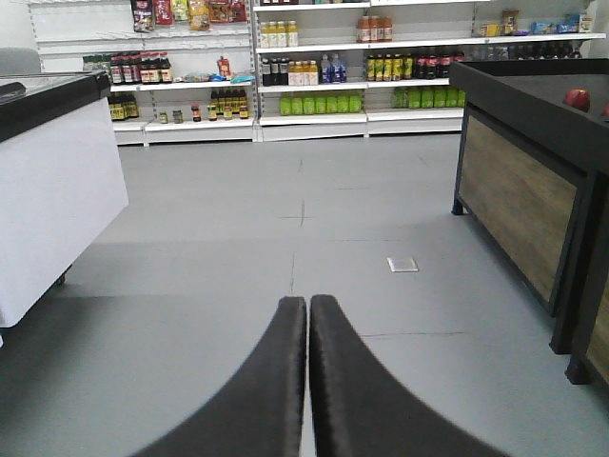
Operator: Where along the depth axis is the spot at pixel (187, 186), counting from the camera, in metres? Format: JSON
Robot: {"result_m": 3.07}
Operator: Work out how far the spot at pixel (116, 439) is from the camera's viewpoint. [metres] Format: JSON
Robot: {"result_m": 1.27}
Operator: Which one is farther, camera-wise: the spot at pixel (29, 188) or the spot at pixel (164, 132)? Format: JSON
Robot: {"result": "spot at pixel (164, 132)"}
